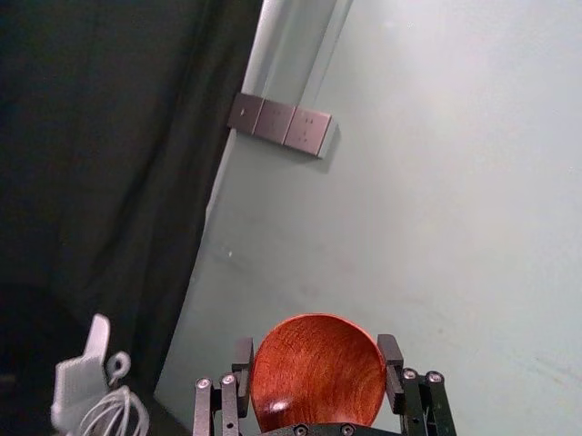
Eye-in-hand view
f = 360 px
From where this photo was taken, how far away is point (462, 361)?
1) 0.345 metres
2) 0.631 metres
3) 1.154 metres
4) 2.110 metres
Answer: 2
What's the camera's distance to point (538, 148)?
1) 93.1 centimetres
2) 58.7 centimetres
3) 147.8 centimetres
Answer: 2
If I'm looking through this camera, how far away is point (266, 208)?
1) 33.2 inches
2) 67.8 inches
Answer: 1
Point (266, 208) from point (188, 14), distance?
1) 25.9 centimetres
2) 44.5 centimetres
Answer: 2
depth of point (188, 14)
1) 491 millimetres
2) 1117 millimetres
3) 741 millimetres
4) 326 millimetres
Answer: 3
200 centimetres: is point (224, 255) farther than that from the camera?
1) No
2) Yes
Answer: 1
